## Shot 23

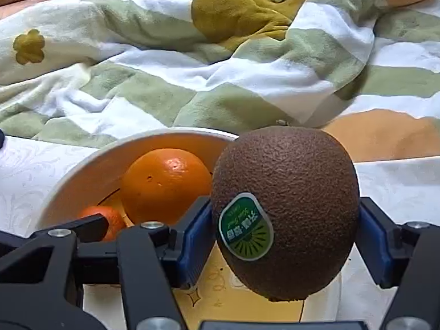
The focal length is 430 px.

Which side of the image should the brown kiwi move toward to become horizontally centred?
Left
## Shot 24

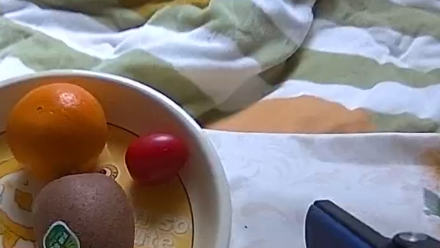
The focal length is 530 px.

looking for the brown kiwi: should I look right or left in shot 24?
Left
